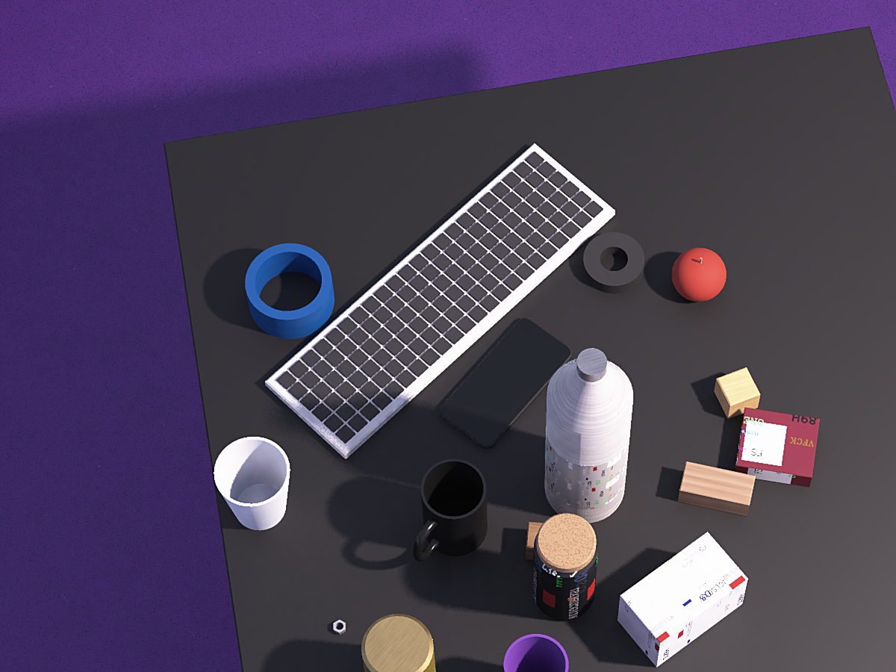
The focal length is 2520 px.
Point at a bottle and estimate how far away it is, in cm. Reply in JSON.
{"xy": [588, 436], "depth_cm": 254.6}
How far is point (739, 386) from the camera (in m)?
2.779
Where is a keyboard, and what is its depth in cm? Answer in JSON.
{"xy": [439, 300], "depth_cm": 285.9}
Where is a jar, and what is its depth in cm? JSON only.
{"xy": [564, 567], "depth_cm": 256.7}
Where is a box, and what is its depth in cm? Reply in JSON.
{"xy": [777, 446], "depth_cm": 275.5}
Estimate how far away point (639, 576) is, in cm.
272.1
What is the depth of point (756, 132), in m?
2.968
